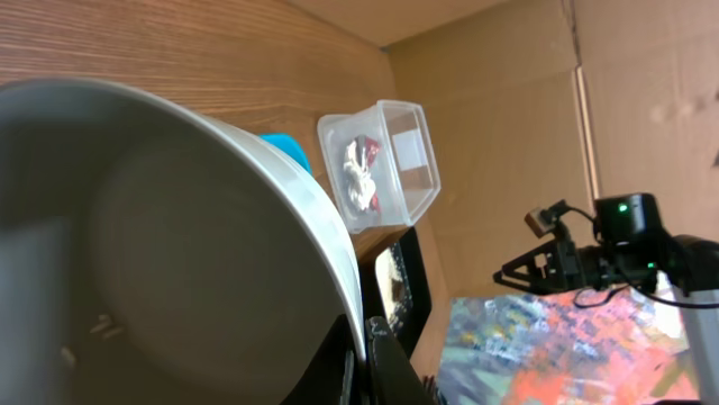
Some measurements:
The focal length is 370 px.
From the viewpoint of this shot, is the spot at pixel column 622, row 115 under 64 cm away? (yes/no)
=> no
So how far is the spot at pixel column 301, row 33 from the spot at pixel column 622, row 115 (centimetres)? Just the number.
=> 80.3
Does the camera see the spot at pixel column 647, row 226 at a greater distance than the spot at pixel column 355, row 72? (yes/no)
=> no
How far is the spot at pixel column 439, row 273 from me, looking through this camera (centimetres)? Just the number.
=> 110.6
